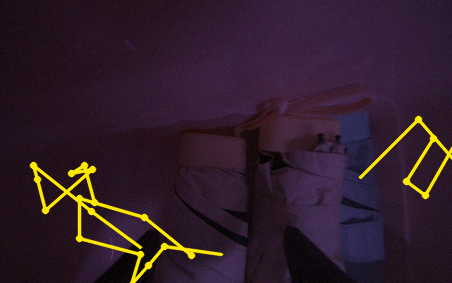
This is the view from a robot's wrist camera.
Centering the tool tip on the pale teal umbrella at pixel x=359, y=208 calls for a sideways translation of 113 millimetres to the right.
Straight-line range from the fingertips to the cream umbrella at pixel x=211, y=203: 19 millimetres.
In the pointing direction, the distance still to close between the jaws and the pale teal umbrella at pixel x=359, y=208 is 31 millimetres.
